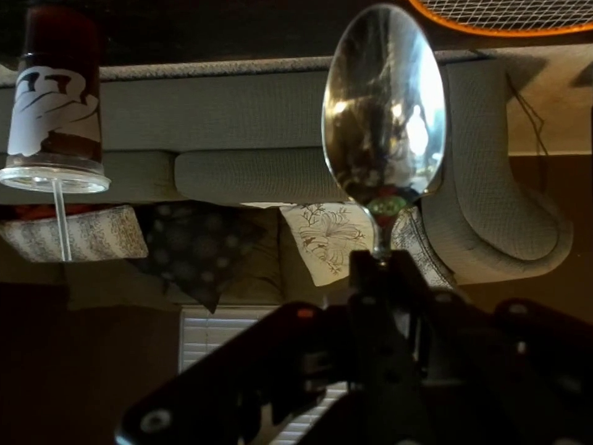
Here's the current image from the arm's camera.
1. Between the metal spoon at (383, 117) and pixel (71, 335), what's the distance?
210.6cm
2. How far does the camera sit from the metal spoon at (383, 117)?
16.8cm
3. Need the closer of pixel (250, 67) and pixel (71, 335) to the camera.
pixel (250, 67)
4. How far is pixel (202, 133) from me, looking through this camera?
121.7cm
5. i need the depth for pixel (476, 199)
111.9cm
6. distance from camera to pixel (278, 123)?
117.8cm
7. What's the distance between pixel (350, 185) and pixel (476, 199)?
103.4cm
